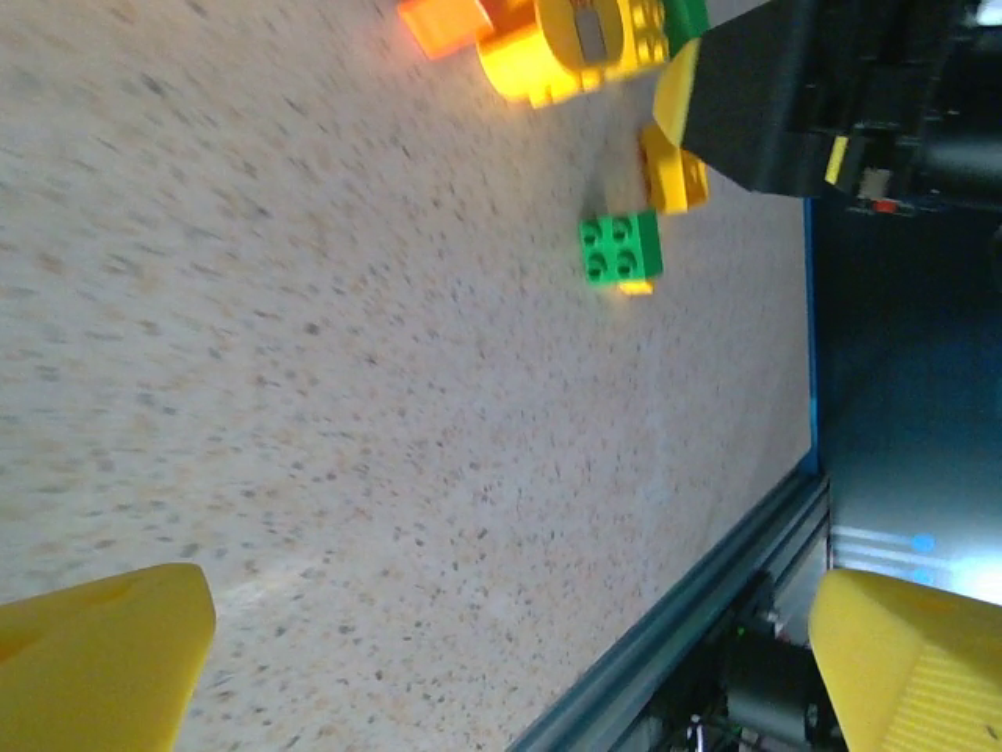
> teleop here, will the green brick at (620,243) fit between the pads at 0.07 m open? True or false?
True.
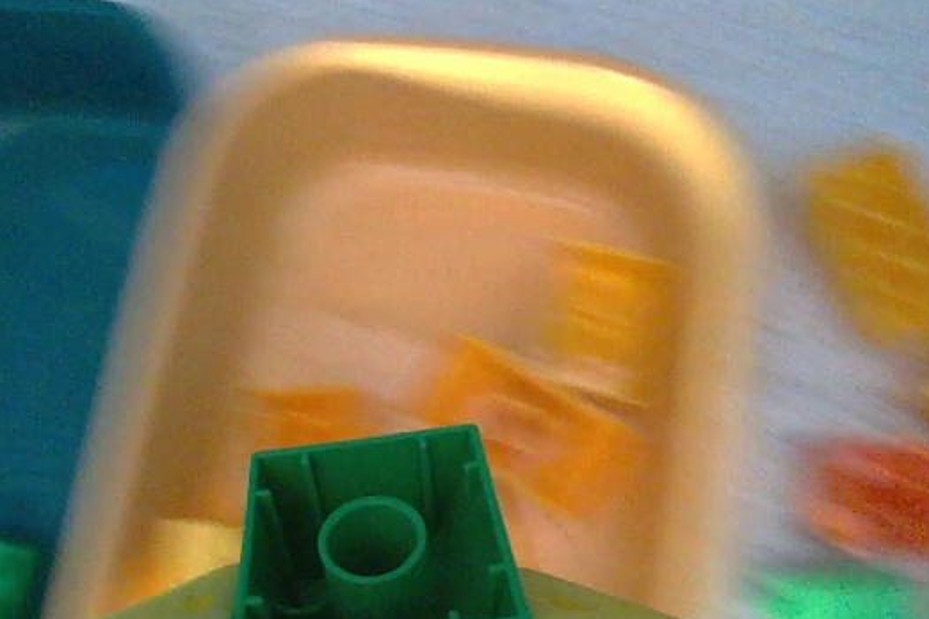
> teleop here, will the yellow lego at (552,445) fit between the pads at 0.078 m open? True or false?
True.
